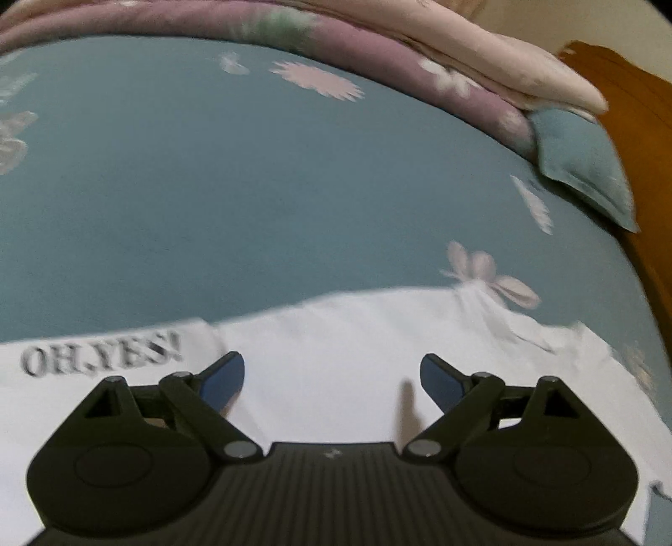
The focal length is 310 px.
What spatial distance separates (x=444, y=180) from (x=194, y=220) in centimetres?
26.3

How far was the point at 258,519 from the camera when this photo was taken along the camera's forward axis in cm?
3.8

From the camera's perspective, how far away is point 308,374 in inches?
5.70

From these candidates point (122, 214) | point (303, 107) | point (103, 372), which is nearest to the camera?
point (103, 372)

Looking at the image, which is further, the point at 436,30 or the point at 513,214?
the point at 436,30

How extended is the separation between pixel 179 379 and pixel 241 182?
0.159 metres

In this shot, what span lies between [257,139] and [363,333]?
0.189 m

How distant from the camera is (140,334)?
125 mm

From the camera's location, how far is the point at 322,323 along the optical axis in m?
0.163

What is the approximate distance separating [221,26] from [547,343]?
2.171 ft

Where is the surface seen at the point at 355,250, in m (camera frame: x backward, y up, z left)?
(-0.206, 0.021, -0.015)

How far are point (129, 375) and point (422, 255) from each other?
0.667ft

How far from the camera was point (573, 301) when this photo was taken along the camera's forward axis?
0.942 ft

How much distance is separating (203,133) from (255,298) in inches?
6.50

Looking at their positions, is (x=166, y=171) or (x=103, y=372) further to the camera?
(x=166, y=171)

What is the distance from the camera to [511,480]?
0.042 metres

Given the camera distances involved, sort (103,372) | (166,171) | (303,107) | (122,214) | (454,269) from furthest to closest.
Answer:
(303,107) > (454,269) > (166,171) > (122,214) > (103,372)

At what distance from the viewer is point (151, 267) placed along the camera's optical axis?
147 millimetres

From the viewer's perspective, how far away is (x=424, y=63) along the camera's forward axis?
0.465 m

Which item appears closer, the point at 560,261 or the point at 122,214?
the point at 122,214

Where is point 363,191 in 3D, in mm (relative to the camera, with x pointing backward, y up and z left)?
(-249, 75, -26)

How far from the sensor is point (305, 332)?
157 mm

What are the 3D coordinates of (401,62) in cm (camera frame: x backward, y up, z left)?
(-45.8, 40.3, -12.5)
